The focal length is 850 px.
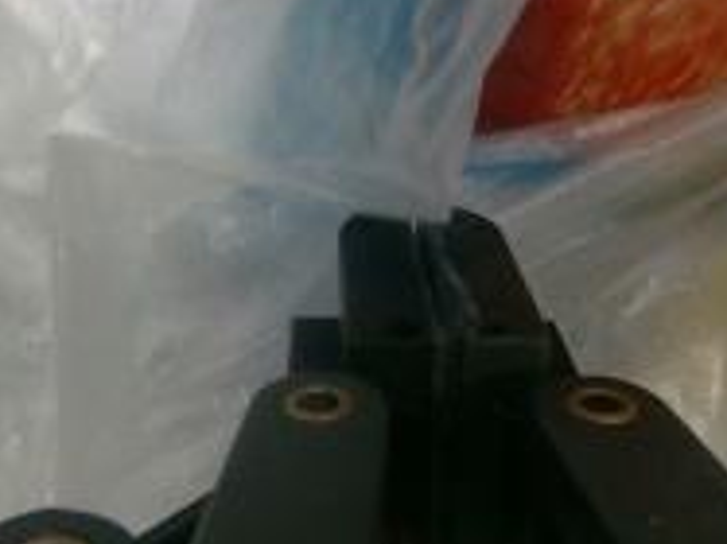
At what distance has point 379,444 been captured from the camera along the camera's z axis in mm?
71

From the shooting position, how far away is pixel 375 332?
8.4 cm

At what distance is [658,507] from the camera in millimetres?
63

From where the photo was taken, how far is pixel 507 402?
8.2cm

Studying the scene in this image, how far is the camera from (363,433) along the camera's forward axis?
0.07 metres

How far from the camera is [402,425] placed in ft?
0.28

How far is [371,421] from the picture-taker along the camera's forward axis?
0.07 m

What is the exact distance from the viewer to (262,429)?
0.241 feet

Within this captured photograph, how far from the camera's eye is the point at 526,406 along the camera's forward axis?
7.9 cm
